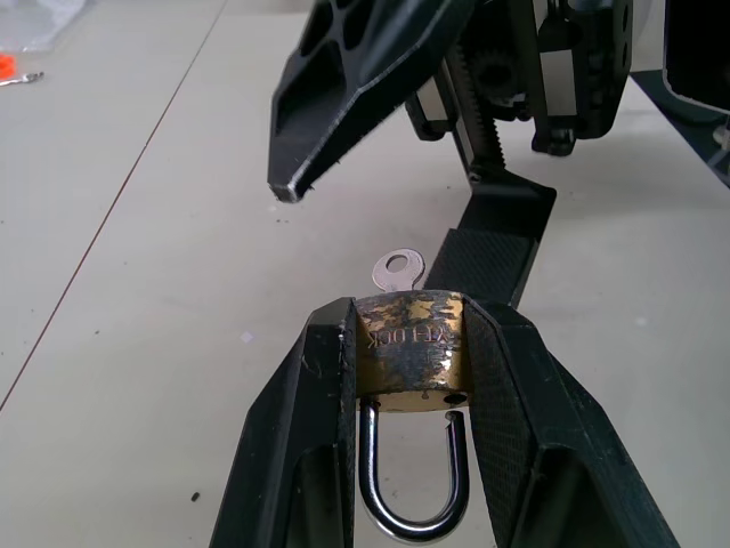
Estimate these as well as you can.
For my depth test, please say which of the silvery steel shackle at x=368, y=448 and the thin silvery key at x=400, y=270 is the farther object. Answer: The thin silvery key.
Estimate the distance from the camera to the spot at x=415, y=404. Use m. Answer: 0.095 m.
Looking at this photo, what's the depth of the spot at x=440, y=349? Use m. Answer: 0.091 m.
